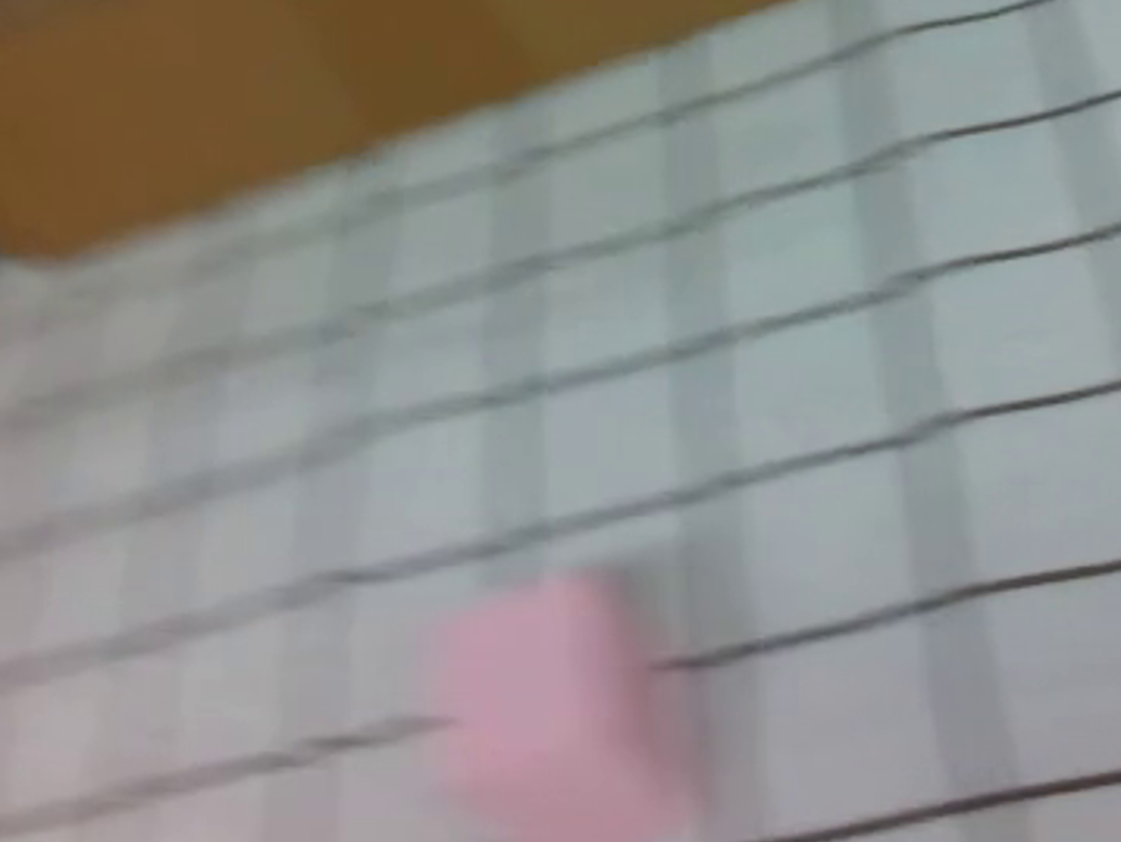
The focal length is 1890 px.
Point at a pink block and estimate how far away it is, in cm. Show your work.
Pixel: (558, 715)
Edge pixels: (442, 767), (653, 697)
Apparent size = √((653 − 442)² + (767 − 697)²) = 222 px
Physical size ≈ 4.3 cm
Distance = focal length × physical size / apparent size = 1890 × 4.3 / 222 = 36.6 cm
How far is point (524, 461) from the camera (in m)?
0.435
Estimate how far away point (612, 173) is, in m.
0.488
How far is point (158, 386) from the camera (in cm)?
50.7
